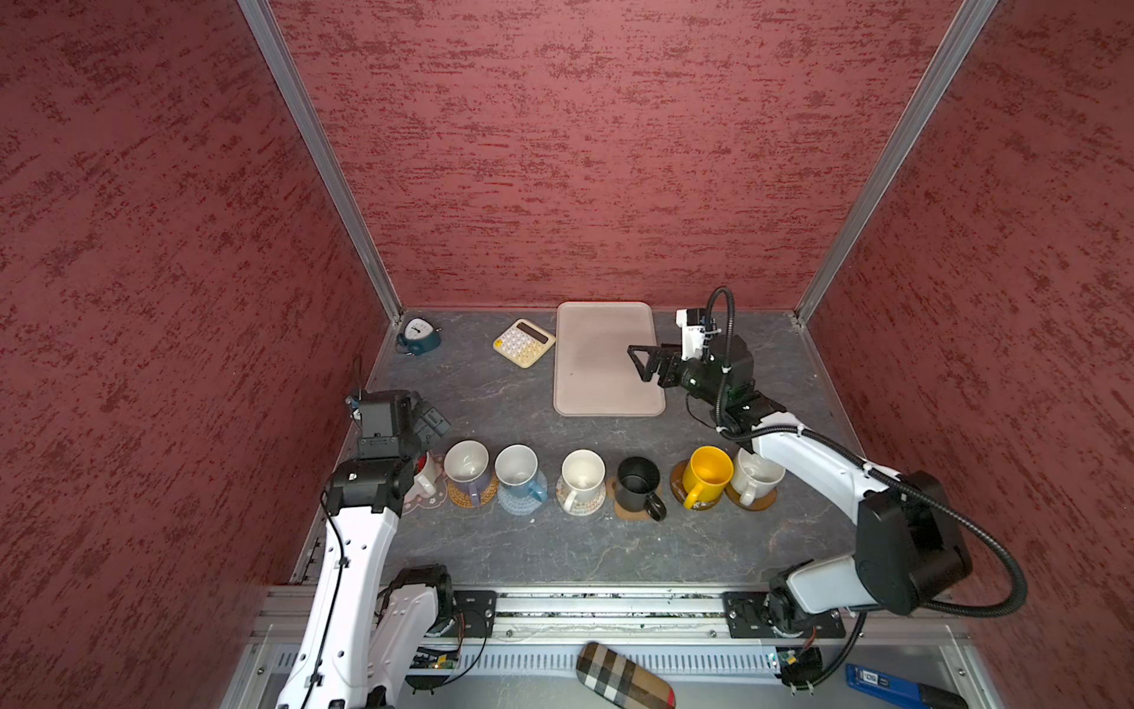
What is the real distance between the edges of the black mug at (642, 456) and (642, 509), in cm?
10.6
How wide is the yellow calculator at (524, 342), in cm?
12.8
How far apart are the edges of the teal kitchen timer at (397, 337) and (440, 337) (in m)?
0.112
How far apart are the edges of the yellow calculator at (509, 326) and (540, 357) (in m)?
0.131
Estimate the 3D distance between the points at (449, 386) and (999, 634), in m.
1.139
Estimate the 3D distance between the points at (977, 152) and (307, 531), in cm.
145.3
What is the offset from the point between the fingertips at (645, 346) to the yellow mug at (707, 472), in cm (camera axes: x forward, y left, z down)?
6.0, -13.8, 26.5
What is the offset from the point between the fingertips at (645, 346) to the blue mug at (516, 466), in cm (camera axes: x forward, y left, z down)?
4.7, 26.1, 24.8
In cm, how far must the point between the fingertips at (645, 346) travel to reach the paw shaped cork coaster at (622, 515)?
34.8
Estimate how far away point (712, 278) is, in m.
1.179
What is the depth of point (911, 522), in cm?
49.6
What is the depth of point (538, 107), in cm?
83.2
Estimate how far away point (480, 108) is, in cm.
84.2
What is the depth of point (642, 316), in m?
1.233
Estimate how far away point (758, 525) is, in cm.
86.8
